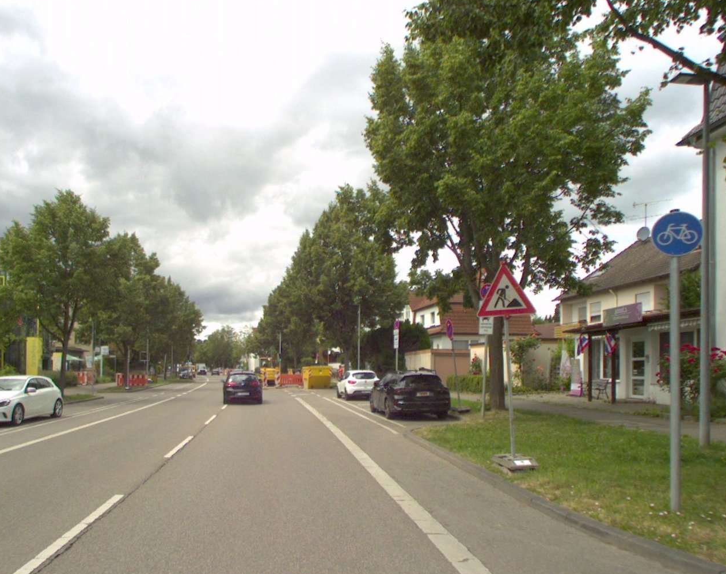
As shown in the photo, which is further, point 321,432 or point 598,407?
point 598,407

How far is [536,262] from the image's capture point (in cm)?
2015

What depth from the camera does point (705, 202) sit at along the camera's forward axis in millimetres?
10430

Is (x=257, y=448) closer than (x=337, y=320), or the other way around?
(x=257, y=448)

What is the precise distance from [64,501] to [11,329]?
21.7 metres

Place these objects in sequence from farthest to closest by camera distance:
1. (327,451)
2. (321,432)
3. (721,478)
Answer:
(321,432), (327,451), (721,478)

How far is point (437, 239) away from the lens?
63.8ft

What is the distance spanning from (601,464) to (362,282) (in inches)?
1265

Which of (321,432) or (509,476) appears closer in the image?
(509,476)

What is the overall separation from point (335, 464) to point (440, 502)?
2.74 metres

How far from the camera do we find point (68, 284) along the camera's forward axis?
24.5m

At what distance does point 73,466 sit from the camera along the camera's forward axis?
8.06 meters

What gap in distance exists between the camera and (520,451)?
9.83 m

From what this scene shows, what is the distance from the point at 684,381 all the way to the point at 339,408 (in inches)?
413

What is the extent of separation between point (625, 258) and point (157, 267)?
3349 cm

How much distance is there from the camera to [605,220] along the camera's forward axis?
1758cm

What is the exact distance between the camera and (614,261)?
44.1 meters

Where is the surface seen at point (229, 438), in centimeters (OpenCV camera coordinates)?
(-297, 329, 1170)

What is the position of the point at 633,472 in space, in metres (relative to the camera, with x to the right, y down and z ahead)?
(3.46, 2.45, 7.81)

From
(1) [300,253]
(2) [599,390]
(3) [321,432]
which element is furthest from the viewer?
(1) [300,253]

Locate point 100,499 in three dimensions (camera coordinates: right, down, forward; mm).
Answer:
(-3091, 2447, 5899)

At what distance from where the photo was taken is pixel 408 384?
53.5ft

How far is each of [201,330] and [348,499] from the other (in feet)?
192
